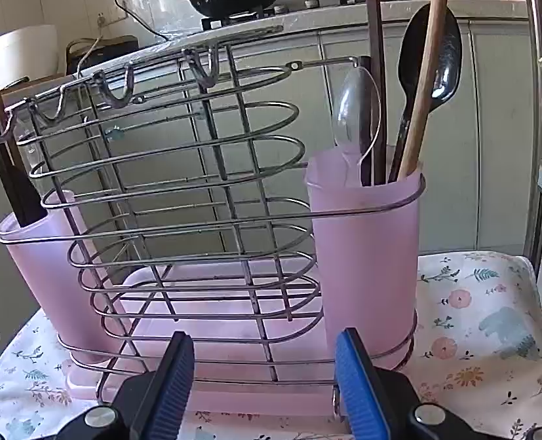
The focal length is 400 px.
At what distance from the camera does the point at <305, 365> appear?
Answer:
24.4 cm
how far apart the point at <535, 29> and the point at <286, 114>
Answer:
68.5 cm
Okay, the point at <286, 114> versus the point at <215, 343>: which one's closer to the camera?
Answer:
The point at <215, 343>
